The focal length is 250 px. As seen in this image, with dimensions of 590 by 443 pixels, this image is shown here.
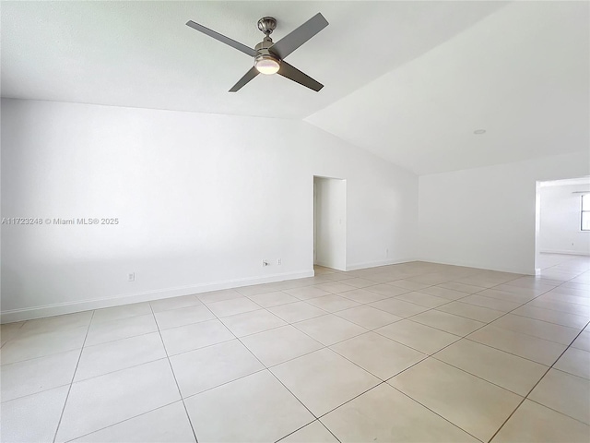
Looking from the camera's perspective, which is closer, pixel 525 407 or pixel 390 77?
pixel 525 407

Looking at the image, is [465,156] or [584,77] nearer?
[584,77]

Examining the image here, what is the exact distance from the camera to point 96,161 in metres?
3.66

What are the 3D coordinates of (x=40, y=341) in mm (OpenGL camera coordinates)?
(-2714, -1281, -2709)

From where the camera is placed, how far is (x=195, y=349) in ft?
8.19

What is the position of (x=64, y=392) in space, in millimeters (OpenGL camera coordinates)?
(-1718, -1277, -1900)

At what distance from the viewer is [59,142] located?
3.48m

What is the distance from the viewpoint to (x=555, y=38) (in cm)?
272

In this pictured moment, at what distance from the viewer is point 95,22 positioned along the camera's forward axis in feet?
7.14

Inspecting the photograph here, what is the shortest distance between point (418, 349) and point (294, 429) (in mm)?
1510

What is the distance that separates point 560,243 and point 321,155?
10340mm

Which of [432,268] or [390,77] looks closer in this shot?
[390,77]

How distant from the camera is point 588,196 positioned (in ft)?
29.7

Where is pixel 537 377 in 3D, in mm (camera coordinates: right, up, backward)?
(1913, -1231, -2004)

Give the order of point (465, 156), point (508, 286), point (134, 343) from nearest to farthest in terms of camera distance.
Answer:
point (134, 343)
point (508, 286)
point (465, 156)

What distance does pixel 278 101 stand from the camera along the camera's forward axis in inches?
160

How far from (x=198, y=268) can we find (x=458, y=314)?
12.9ft

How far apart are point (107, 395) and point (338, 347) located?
191 cm

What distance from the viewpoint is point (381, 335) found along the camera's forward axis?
2.75 m

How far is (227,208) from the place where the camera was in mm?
4566

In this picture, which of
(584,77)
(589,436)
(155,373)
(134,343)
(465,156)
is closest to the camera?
(589,436)

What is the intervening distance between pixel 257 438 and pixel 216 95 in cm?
390

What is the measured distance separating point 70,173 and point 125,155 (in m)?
0.72
